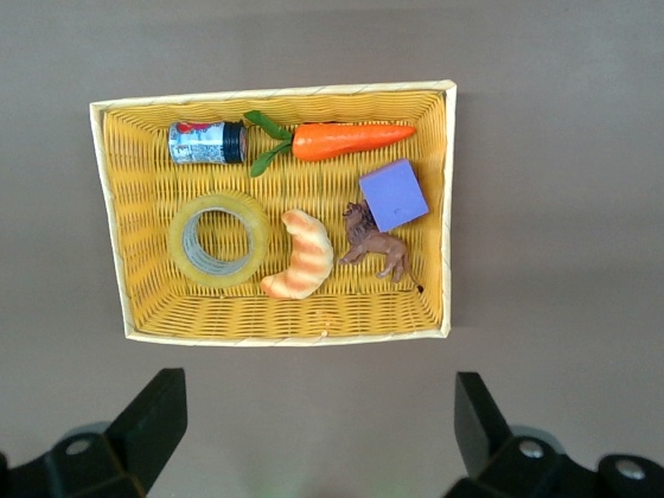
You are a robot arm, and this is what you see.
[request] do i go right to grab the tape at (211,272)?
[reply] No.
[request] Fingertips to the croissant: how far? Report lengths in metres.
[reply] 0.38
[request] Please find the distance between the yellow basket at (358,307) and the gripper's fingertips. Report lengths in metres.
[reply] 0.41
[request] how far ahead along the gripper direction is the tape at (211,272)
Report lengths in metres.
[reply] 0.38
